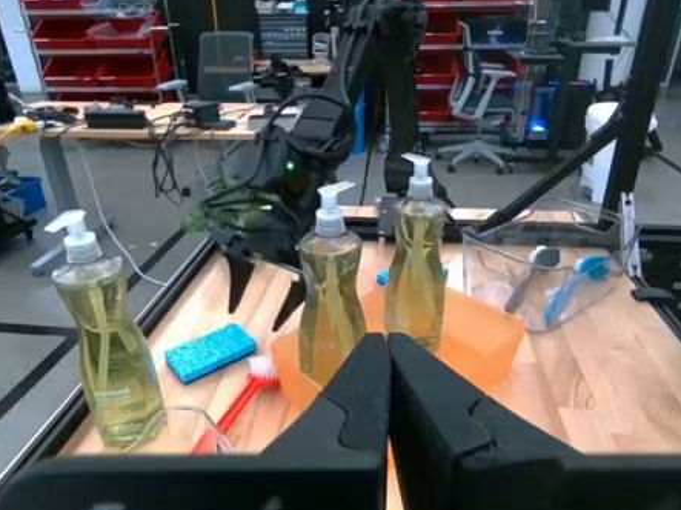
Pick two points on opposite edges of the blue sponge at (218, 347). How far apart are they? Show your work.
Physical size ≈ 10.3 cm
Edges: (171, 370), (246, 334)
Size in pixels = sqrt((246 - 171)^2 + (370 - 334)^2) = 83 px
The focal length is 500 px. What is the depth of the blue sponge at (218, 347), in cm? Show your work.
Depth = focal length * physical size / size in pixels = 500 * 10.3 / 83 = 62.0 cm
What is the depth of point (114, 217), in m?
3.288
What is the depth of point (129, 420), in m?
0.503
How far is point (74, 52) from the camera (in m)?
4.462
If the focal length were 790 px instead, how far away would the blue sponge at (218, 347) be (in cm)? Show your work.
Depth = focal length * physical size / size in pixels = 790 * 10.3 / 83 = 98.0 cm
